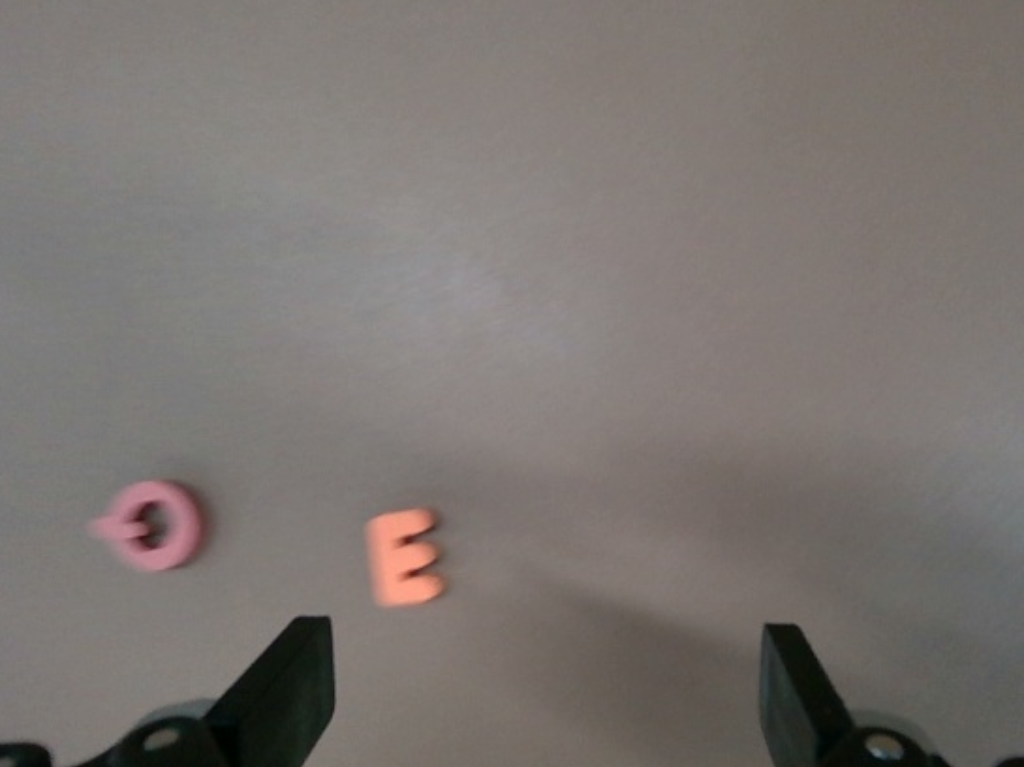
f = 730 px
**Looking at the pink letter, how wide is it (centimetres)?**
4

**Please report the distance between the lens and the pink letter. (in centimetres)**
27

